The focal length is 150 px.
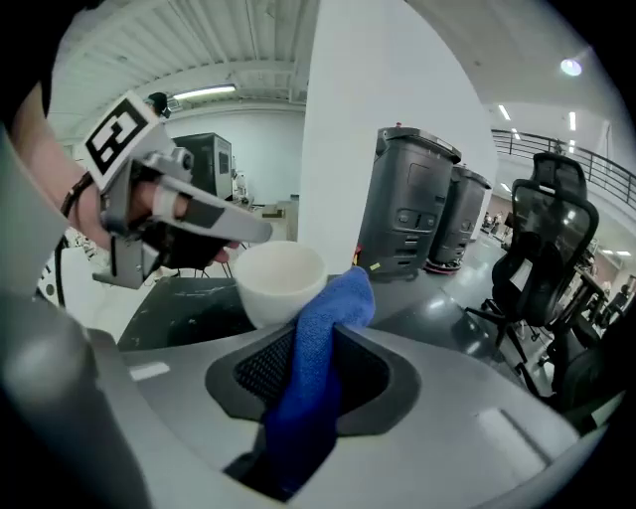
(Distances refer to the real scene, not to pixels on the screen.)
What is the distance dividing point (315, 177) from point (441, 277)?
1.57 metres

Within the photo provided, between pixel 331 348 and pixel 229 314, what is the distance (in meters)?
0.13

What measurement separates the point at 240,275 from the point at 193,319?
99mm

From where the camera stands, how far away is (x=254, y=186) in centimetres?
351.8

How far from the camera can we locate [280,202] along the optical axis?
149.19 inches

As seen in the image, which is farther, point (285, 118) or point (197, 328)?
point (285, 118)

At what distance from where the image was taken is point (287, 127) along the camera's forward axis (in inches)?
117.22

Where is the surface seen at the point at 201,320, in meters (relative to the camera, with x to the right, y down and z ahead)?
(-0.136, 0.081, 0.140)

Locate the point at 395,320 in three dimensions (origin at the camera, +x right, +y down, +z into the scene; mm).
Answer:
(105, 93, 178)

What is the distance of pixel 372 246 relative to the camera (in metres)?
0.91

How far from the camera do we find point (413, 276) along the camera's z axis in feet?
0.88

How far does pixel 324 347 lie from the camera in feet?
0.29

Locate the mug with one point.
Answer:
(280,282)

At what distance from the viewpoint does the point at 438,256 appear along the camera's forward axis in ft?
3.96

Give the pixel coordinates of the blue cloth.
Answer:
(343, 303)

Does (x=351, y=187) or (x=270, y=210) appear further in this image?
(x=270, y=210)

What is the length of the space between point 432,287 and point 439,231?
132.4 cm

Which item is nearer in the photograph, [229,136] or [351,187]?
[351,187]

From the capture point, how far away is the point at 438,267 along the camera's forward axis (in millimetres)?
1243
